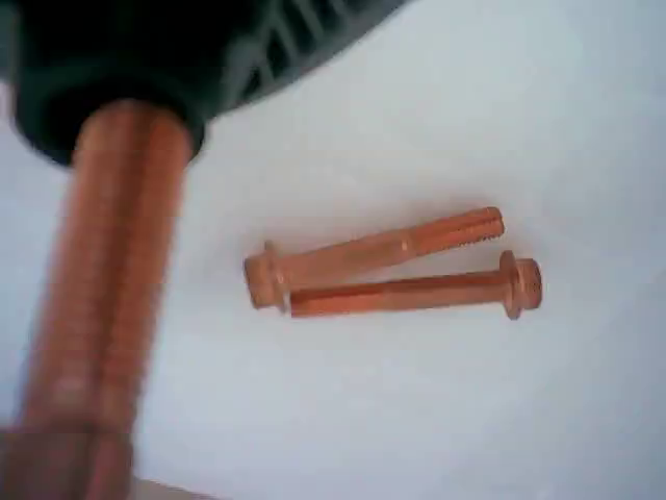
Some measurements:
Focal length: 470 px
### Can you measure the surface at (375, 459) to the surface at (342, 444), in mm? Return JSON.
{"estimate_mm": 14}

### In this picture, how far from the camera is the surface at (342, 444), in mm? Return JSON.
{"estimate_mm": 182}

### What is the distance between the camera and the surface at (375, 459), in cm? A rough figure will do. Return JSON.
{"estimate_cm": 18}

